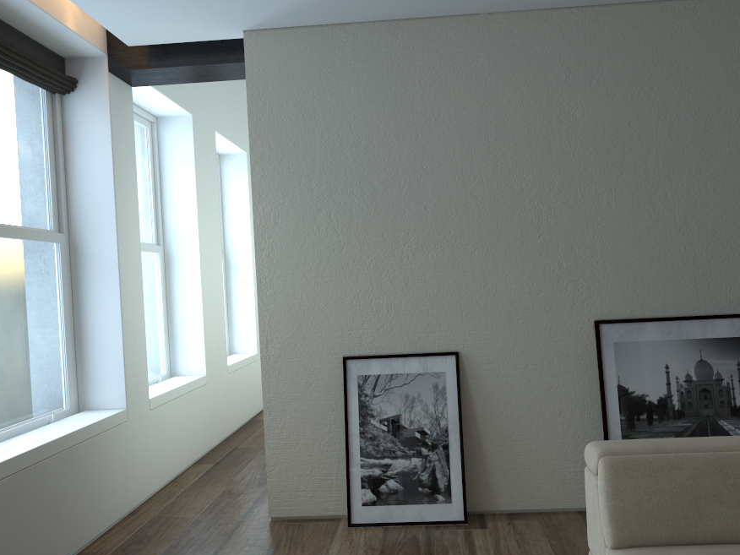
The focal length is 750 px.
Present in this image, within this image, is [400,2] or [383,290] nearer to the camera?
[400,2]

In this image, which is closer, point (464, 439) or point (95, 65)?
point (464, 439)

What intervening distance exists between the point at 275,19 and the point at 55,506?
2.98 m

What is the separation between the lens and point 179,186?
22.1 feet

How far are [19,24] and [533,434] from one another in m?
3.82

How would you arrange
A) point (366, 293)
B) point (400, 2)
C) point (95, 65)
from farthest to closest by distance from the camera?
1. point (95, 65)
2. point (366, 293)
3. point (400, 2)

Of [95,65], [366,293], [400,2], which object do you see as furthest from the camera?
[95,65]

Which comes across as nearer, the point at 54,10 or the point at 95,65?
the point at 54,10

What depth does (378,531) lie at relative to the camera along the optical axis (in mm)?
4257

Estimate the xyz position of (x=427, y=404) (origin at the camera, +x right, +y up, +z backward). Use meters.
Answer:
(0.34, -0.76, -4.45)

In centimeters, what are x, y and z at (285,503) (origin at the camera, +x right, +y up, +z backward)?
(-52, -139, -458)

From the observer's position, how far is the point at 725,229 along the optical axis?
14.4 feet

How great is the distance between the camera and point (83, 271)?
4.98 meters

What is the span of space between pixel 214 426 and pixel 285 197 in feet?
10.1

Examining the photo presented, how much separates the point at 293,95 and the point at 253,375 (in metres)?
4.52

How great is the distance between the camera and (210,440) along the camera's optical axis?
673cm

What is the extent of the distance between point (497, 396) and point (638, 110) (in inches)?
74.3

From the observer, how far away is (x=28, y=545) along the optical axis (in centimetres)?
368

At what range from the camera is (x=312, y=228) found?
4.57 m

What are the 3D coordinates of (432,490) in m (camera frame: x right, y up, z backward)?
(0.37, -1.25, -4.35)

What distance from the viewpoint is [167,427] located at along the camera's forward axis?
18.6ft

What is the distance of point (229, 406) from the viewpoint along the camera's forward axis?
740 cm

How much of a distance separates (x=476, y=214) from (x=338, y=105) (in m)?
1.07
